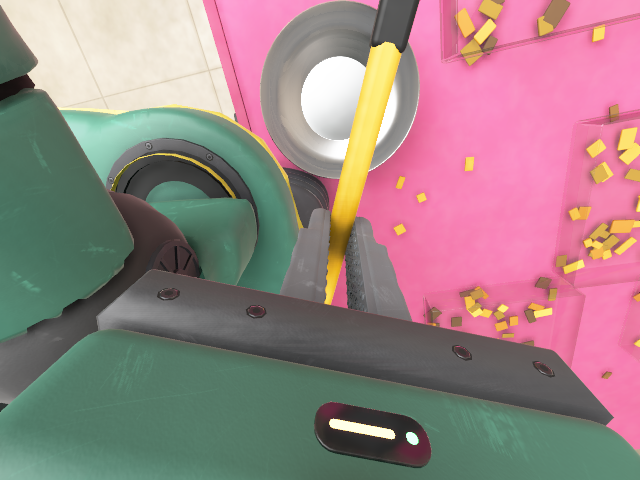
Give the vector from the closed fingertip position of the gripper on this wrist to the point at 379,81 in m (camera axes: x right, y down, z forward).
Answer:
(0.016, -0.066, -0.053)

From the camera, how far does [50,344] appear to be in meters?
0.107

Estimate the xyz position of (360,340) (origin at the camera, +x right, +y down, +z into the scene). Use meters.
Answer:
(0.009, 0.023, 0.067)

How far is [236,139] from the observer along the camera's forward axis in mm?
227

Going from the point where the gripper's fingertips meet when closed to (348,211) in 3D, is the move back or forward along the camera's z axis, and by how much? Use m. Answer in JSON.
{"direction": "back", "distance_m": 0.023}

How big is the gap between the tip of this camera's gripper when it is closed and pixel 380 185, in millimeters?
581

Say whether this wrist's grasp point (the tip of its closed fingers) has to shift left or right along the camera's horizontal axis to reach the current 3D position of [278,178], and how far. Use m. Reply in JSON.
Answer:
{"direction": "left", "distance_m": 0.048}

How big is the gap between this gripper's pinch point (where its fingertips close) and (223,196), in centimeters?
11.0

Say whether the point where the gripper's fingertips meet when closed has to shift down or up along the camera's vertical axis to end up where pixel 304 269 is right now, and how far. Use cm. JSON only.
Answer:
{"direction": "down", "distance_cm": 1.8}

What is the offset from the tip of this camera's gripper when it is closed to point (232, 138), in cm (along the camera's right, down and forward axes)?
(-8.0, -7.3, 4.0)

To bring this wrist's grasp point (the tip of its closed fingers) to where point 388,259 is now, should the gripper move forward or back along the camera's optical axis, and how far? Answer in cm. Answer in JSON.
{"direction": "back", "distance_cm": 5.2}

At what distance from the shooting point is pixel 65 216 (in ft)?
0.317

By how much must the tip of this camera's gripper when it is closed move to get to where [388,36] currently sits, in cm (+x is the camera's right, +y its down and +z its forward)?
(1.8, -8.1, -6.1)

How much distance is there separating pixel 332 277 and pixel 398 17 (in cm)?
13.5

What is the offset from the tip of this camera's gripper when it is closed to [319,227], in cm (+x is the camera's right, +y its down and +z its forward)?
(-1.2, 0.0, -3.6)

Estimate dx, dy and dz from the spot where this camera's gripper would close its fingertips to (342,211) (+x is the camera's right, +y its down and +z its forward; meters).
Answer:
(0.001, -0.010, -0.023)

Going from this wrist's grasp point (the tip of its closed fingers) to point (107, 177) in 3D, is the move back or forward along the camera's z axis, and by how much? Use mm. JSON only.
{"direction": "forward", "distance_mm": 51}

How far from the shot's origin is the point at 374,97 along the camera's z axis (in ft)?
0.444
